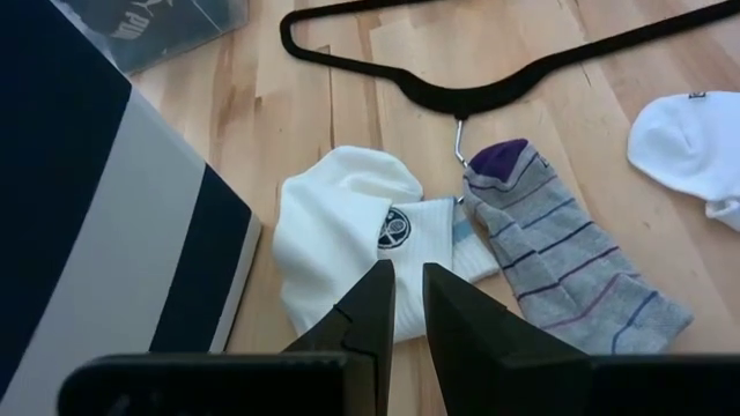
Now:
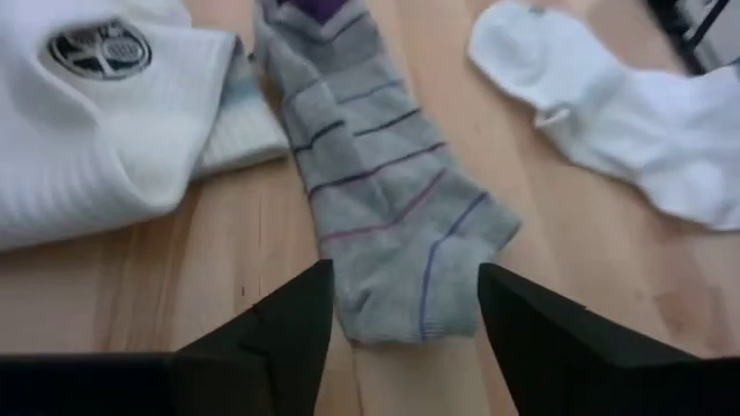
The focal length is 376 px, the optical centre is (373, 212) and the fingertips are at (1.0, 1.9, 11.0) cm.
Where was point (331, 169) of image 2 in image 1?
[530, 282]
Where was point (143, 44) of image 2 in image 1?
[405, 219]
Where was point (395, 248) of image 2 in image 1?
[587, 336]
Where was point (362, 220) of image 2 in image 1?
[558, 316]
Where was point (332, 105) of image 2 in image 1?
[524, 239]
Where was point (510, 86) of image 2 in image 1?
[675, 183]
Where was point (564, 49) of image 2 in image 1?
[730, 132]
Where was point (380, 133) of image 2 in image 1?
[562, 246]
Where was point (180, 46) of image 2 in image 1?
[423, 214]
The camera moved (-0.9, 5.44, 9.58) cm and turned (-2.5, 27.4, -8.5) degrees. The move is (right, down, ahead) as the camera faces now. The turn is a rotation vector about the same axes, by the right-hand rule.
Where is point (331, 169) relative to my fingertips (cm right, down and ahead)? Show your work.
Same point in image 1: (530, 282)
Lens distortion: small
Without the rotation = (530, 282) rotated by (2.5, -27.4, 8.5) degrees = (332, 269)
Parallax in y = 269 - 169 = 100 px
Pixels from centre = 269 - 212 = 57 px
Depth = (focal length * move down - pixels from centre * move ahead) / parallax = (376 * 5.44 - 57 * 9.58) / 100 = (2045.44 - 546.06) / 100 = 1499.38 / 100 = 15.0 cm
Right of the camera = (x - centre x) * depth / focal length = (331 - 373) * 15.0 / 376 = -1.7 cm
Down from the camera = (y - centre y) * depth / focal length = (169 - 212) * 15.0 / 376 = -1.7 cm
From the fingertips = (right, down, depth) - fingertips = (-1.7, -1.7, 15.0) - (1.0, 1.9, 11.0) = (-2.7, -3.6, 4.0) cm
Between the fingers? no
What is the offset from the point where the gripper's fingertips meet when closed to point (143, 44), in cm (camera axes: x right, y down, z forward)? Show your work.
Same point in image 1: (405, 219)
Lens distortion: small
Without the rotation = (405, 219) rotated by (2.5, -27.4, 8.5) degrees = (217, 193)
Parallax in y = 193 - 44 = 149 px
Pixels from centre = 193 - 212 = -19 px
Depth = (focal length * move down - pixels from centre * move ahead) / parallax = (376 * 5.44 - (-19) * 9.58) / 149 = (2045.44 - (-182.02)) / 149 = 2227.46 / 149 = 14.9 cm
Right of the camera ≈ -9.2 cm
Down from the camera ≈ -6.8 cm
From the fingertips = (right, down, depth) - fingertips = (-9.2, -6.8, 14.9) - (1.0, 1.9, 11.0) = (-10.2, -8.7, 3.9) cm
Between the fingers? no
